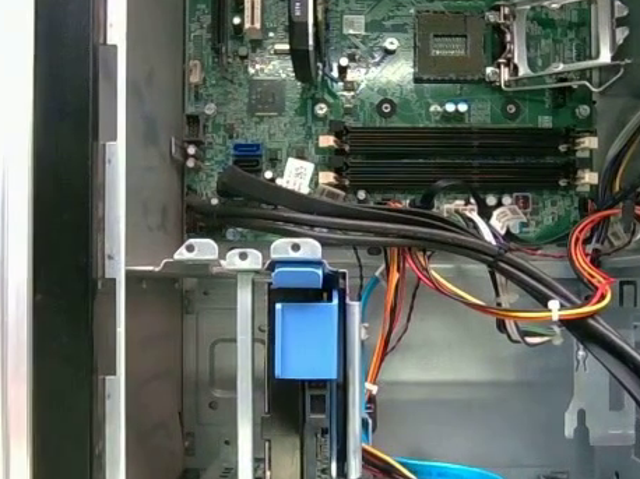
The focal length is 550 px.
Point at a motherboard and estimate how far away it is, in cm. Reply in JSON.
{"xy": [341, 78], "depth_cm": 33.2}
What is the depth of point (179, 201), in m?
0.324
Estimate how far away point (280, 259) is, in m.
0.190
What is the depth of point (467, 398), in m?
0.348
